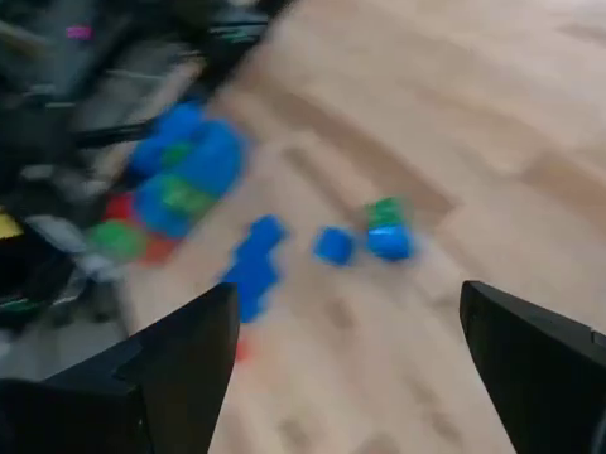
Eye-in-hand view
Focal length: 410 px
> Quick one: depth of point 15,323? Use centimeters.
Approximately 76.8cm.
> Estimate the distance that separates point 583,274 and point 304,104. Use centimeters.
Approximately 37.8cm.
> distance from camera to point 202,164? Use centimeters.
Approximately 52.8cm.
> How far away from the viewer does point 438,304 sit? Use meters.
Approximately 0.346m.
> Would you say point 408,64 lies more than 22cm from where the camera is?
Yes.
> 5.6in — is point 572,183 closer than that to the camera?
No.
